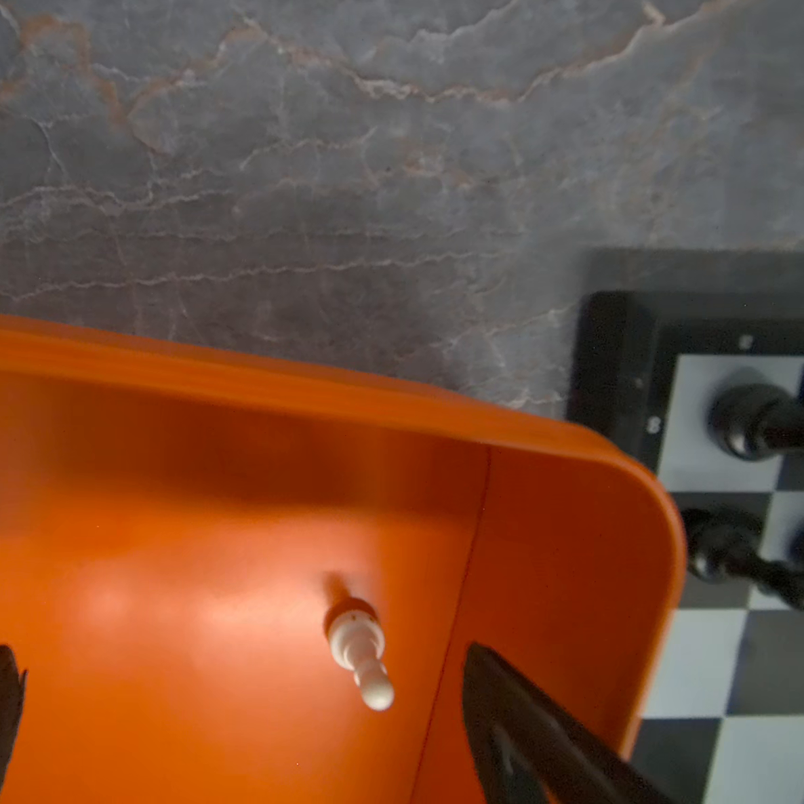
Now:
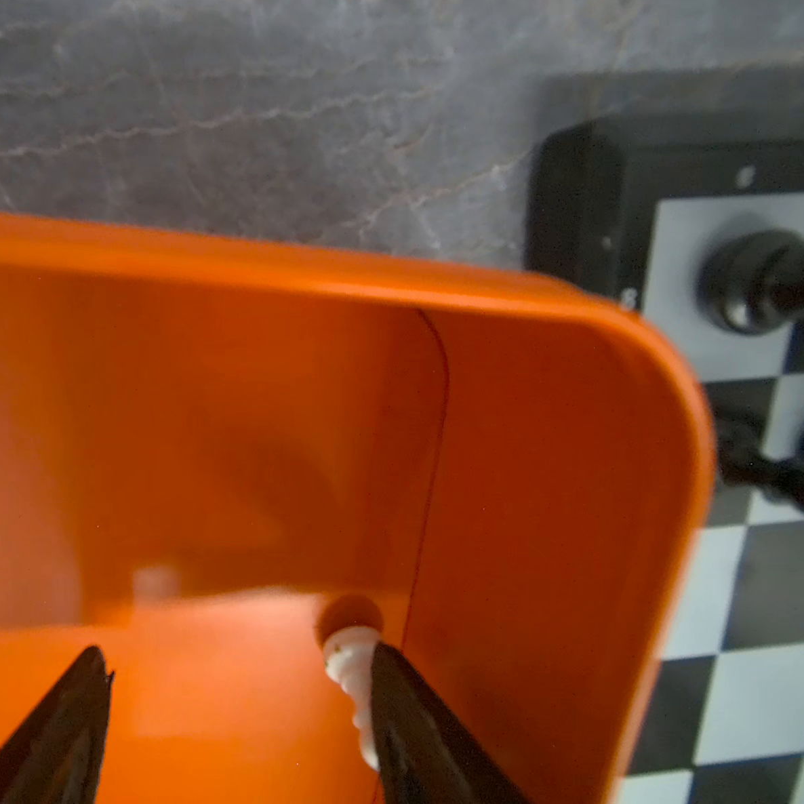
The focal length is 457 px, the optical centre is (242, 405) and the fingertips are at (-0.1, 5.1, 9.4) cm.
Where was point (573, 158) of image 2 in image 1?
[614, 314]
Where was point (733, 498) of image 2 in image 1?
[736, 587]
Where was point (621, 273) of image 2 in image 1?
[649, 405]
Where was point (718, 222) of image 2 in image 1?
[725, 373]
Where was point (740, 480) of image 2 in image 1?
[740, 574]
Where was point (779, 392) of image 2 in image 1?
[774, 504]
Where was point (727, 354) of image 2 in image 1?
[731, 471]
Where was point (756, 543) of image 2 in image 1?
[755, 625]
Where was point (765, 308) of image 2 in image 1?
[759, 443]
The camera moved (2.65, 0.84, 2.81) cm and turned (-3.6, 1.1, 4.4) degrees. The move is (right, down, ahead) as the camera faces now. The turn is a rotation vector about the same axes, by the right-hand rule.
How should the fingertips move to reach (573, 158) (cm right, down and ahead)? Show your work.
Match in image 1: (614, 314)
Lens distortion: small, but non-square pixels can throw off triangulation
Estimated depth ≈ 8.7 cm
Right of the camera ≈ 6.3 cm
Down from the camera ≈ -4.4 cm
From the fingertips = (right, down, depth) - fingertips = (6.3, -4.4, 8.7) - (-0.1, 5.1, 9.4) = (6.4, -9.5, -0.7) cm
Is that point where the fingertips would close? no
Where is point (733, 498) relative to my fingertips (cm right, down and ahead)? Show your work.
Match in image 1: (736, 587)
Lens distortion: small, but non-square pixels can throw off triangulation
Estimated depth ≈ 9.9 cm
Right of the camera = (x - centre x) × depth / focal length = (733 - 242) × 9.9 / 457 = 10.6 cm
Down from the camera = (y - centre y) × depth / focal length = (498 - 405) × 9.9 / 457 = 2.0 cm
From the fingertips = (right, down, depth) - fingertips = (10.6, 2.0, 9.9) - (-0.1, 5.1, 9.4) = (10.7, -3.1, 0.5) cm
Is that point where the fingertips would close? no
